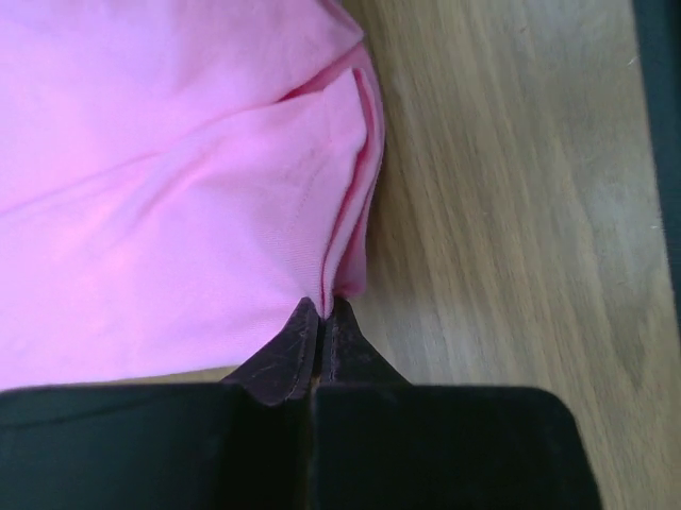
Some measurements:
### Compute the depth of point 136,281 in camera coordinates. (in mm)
~226 mm

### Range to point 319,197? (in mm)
~173 mm

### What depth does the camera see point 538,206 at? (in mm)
~166 mm

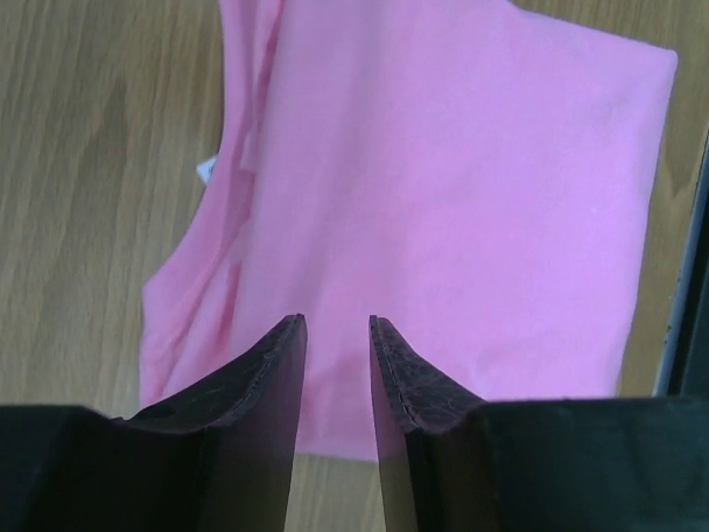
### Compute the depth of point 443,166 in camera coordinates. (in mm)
~204 mm

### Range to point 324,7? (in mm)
~187 mm

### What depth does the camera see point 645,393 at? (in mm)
~268 mm

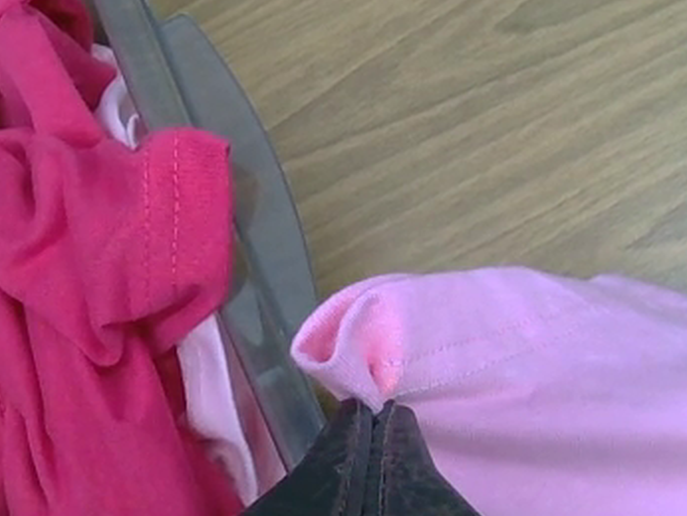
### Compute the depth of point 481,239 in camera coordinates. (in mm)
~275 mm

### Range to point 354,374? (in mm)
~146 mm

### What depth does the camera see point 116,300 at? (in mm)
~189 mm

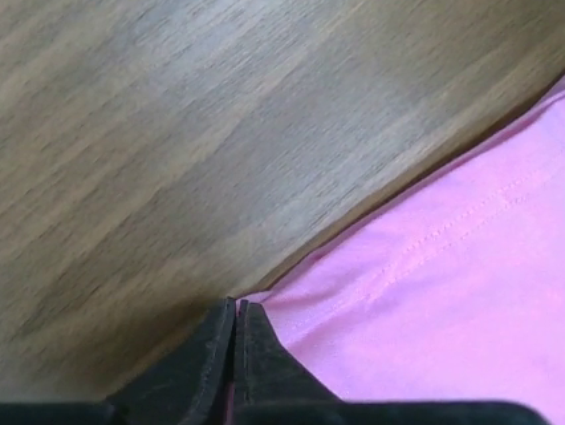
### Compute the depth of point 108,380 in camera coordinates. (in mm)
~143 mm

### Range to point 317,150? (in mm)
~160 mm

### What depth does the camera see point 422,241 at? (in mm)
~171 mm

